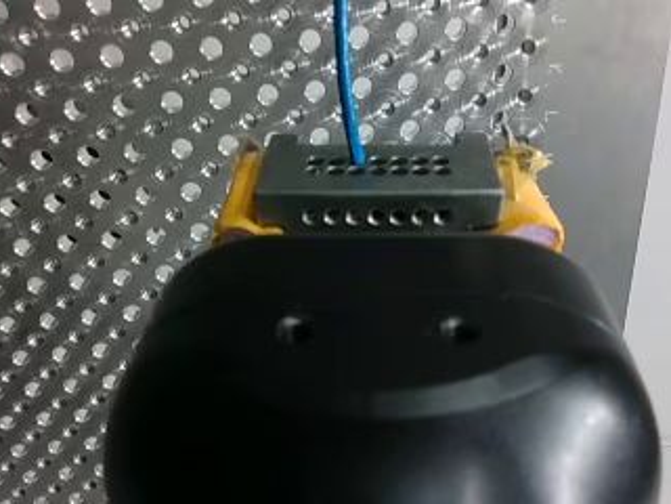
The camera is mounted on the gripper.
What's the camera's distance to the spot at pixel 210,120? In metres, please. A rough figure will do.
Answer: I'd estimate 0.28 metres.
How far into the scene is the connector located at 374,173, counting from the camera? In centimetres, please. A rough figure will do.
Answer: Around 13 centimetres.
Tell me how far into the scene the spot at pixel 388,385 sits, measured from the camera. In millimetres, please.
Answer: Close to 70 millimetres.
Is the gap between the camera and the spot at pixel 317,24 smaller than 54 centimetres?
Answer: Yes.
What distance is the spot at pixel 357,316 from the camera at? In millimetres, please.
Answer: Somewhere near 79 millimetres.
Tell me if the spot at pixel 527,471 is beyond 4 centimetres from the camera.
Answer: Yes.
